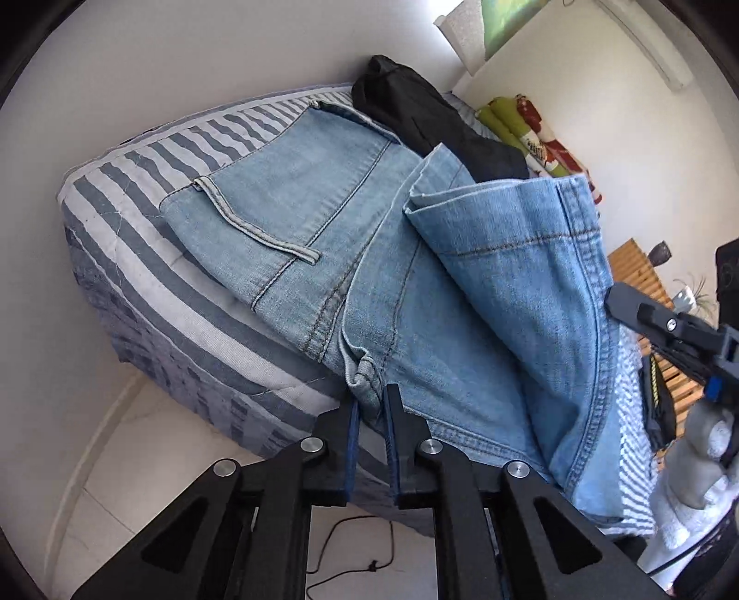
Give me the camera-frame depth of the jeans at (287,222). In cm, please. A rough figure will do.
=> about 16 cm
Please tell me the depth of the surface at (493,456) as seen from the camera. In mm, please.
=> about 144 mm
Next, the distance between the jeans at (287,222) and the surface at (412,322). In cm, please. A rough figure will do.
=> about 9 cm
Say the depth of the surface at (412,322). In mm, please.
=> about 157 mm
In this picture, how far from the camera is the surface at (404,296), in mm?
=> about 161 mm
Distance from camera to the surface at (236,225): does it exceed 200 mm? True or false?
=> false
